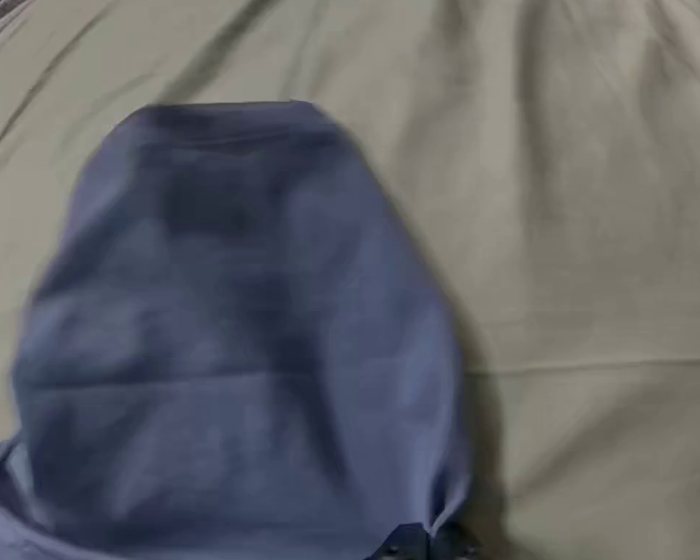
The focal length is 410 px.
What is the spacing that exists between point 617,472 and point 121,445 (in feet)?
0.540

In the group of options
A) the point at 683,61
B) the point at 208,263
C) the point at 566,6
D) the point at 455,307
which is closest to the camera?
the point at 455,307

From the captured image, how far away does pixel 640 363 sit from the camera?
0.104 m

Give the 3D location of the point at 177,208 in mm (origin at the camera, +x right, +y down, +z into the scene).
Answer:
(-69, -30, 158)

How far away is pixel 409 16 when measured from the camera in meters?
0.203

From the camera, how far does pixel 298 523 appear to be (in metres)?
0.107

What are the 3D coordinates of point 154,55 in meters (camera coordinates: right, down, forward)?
(-0.129, -0.146, 0.231)

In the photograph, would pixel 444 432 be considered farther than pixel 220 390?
No

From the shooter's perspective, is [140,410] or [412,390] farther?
[140,410]

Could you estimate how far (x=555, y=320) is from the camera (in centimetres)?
11.5

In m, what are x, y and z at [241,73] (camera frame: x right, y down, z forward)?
(-0.058, -0.106, 0.197)

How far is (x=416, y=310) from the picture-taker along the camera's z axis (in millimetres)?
122

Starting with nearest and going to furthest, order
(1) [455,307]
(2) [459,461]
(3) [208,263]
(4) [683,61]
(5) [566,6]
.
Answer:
(2) [459,461]
(1) [455,307]
(3) [208,263]
(4) [683,61]
(5) [566,6]

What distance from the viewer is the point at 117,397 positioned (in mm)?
137

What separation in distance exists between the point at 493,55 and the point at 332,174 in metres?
0.105

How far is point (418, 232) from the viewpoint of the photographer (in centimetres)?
13.6

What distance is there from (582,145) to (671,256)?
57mm

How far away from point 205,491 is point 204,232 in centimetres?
9.1

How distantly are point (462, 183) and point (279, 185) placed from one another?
0.067 meters

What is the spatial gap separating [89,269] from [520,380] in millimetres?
173

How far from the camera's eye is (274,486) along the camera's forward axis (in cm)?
11.2

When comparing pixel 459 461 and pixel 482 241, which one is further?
pixel 482 241

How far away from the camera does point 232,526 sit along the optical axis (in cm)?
11.2
